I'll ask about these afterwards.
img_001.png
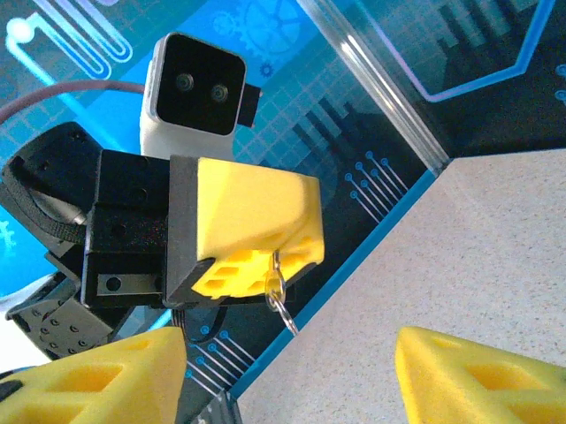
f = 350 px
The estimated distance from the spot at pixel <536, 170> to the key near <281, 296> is 62.0 cm.
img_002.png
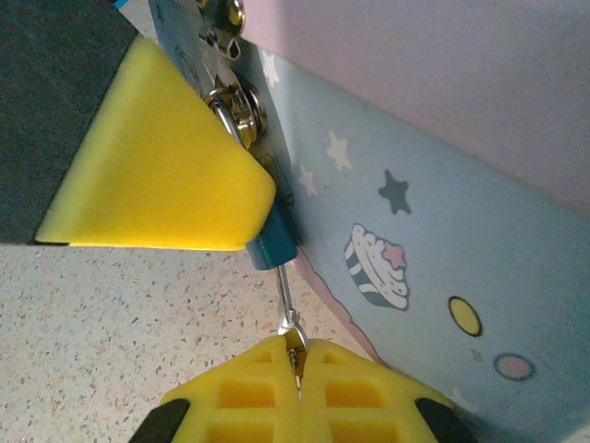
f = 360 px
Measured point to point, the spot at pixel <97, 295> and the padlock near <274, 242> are 17.9 cm apart.
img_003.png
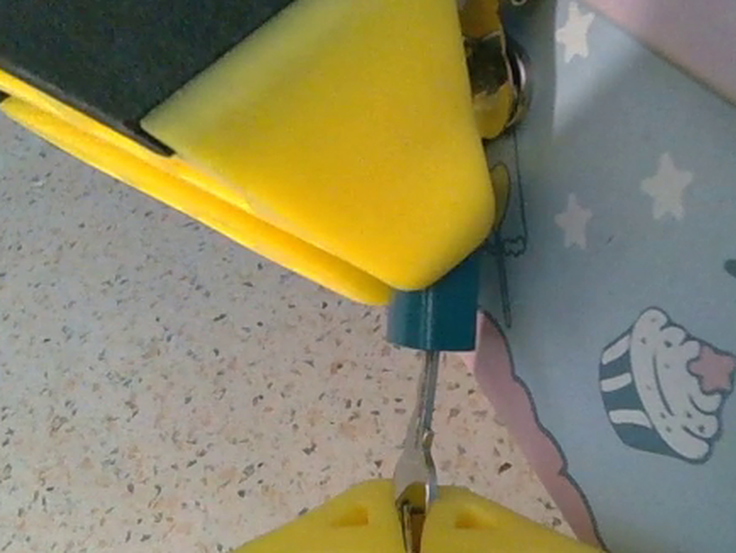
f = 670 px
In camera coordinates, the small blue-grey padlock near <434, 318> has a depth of 8.5 cm.
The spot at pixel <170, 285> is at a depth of 23.4 cm.
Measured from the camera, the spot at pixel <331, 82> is 6.3 cm away.
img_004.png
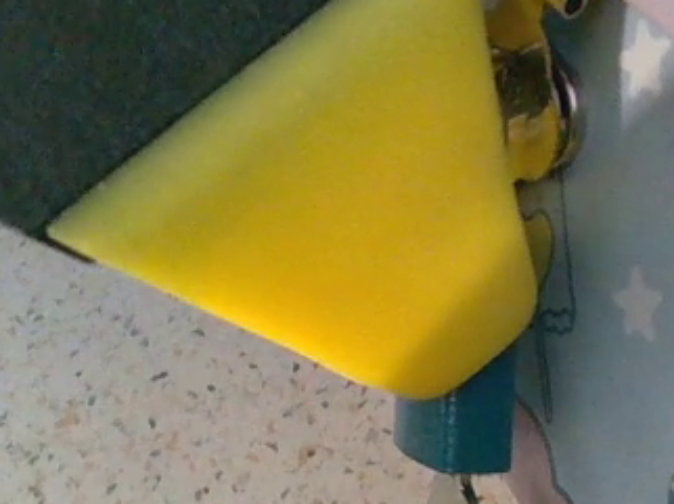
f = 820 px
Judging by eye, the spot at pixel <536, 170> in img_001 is 56.5 cm from the camera.
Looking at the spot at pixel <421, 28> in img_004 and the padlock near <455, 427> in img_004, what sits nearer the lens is the spot at pixel <421, 28> in img_004.
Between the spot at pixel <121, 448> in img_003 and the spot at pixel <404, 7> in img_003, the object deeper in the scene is the spot at pixel <121, 448> in img_003.
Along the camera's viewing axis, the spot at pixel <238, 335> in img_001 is 76.2 cm out.
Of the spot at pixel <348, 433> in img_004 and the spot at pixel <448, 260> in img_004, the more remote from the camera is the spot at pixel <348, 433> in img_004.
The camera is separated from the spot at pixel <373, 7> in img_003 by 6.2 cm.
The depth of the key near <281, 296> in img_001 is 11.7 cm.
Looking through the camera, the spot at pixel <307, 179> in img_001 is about 10.8 cm away.
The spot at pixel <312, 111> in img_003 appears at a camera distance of 6.3 cm.
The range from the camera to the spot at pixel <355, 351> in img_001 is 55.7 cm.
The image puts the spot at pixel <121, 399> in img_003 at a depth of 21.1 cm.
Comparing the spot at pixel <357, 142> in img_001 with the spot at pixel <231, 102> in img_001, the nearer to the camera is the spot at pixel <231, 102> in img_001.
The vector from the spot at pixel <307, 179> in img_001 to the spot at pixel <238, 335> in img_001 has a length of 71.8 cm.
